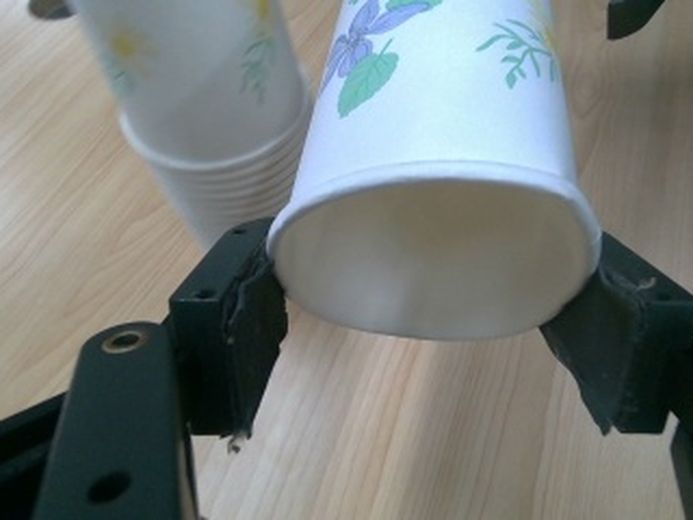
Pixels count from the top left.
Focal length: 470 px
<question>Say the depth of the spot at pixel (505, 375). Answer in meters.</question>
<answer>Approximately 0.223 meters.</answer>
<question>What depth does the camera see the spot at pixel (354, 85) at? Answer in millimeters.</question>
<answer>About 83 millimeters.</answer>
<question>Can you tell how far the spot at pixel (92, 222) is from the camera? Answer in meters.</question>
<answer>0.284 meters.</answer>
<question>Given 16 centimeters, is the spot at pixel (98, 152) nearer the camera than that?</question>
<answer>No.</answer>
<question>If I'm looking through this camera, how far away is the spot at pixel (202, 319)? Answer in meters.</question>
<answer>It's about 0.077 meters away.</answer>
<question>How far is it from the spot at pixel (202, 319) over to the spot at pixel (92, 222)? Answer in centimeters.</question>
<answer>They're about 24.3 centimeters apart.</answer>
